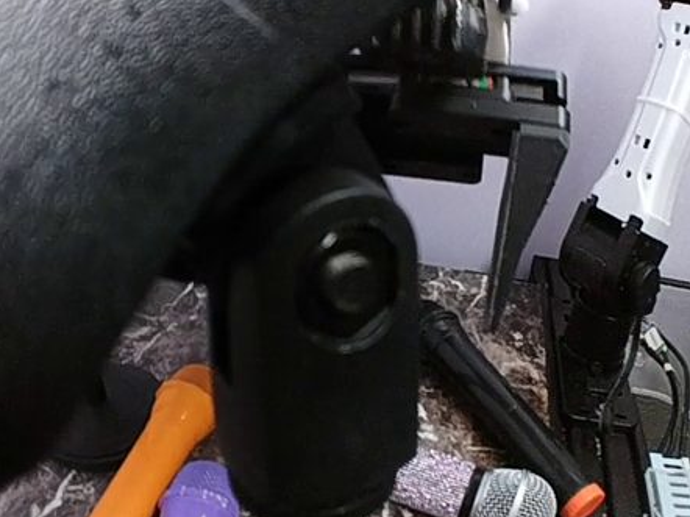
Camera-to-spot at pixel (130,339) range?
47.5 cm

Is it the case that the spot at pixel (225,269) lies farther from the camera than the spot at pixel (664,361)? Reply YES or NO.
NO

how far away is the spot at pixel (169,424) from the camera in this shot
33.3 cm

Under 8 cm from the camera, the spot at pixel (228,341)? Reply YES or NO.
YES

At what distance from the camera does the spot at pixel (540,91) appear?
19.5 cm

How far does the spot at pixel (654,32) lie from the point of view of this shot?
52.5 cm

